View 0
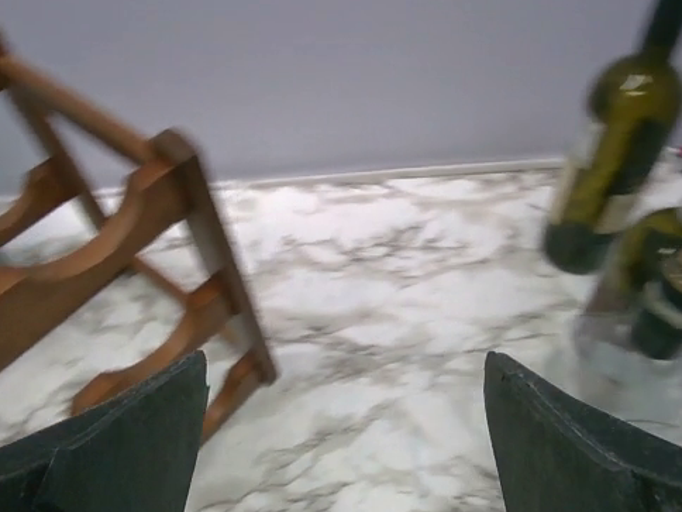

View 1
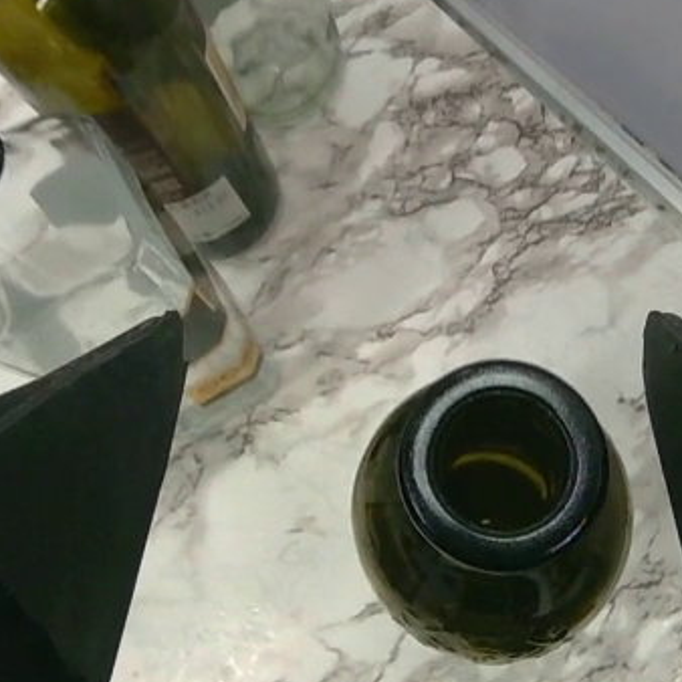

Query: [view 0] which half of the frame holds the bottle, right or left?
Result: Right.
